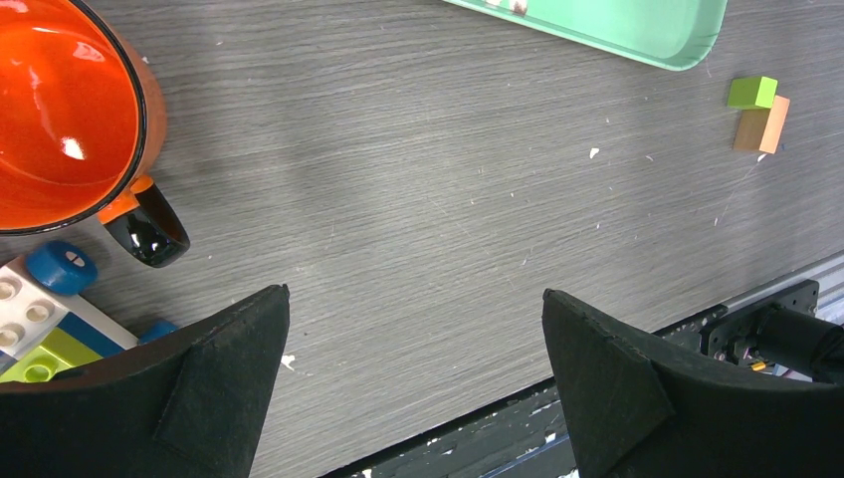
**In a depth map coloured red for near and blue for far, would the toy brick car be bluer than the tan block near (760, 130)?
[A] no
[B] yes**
[A]

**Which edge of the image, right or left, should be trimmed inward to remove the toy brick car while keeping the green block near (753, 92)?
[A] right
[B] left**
[B]

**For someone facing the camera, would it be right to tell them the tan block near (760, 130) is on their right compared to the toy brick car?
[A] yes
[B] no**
[B]

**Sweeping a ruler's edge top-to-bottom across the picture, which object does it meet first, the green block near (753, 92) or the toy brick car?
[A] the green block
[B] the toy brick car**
[A]

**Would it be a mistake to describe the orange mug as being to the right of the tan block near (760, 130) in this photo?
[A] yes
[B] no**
[A]

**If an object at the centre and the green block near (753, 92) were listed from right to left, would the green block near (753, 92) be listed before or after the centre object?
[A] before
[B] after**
[A]

